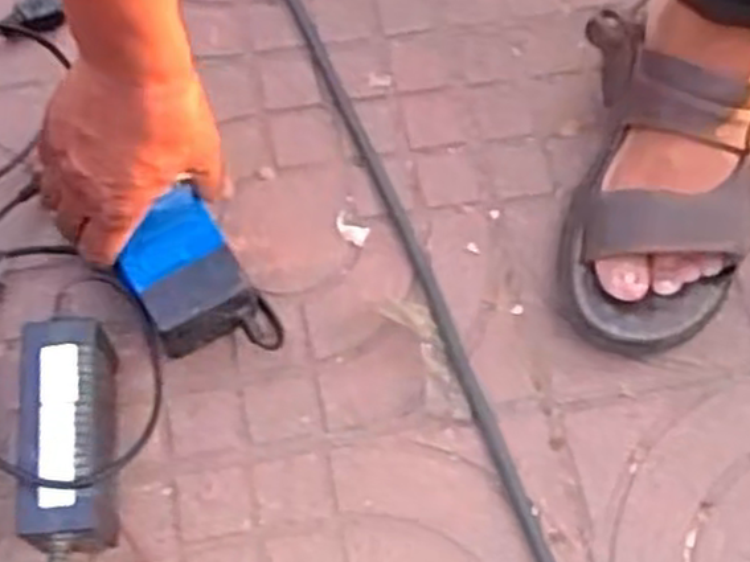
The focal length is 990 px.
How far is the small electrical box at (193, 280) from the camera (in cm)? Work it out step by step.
Opposite edges: (151, 206), (231, 332)
Physical span ≈ 9.4 cm
Apparent span = √((231 - 151)² + (332 - 206)²) = 149 px
Distance = focal length · physical span / apparent span = 990 · 9.4 / 149 = 62.5 cm
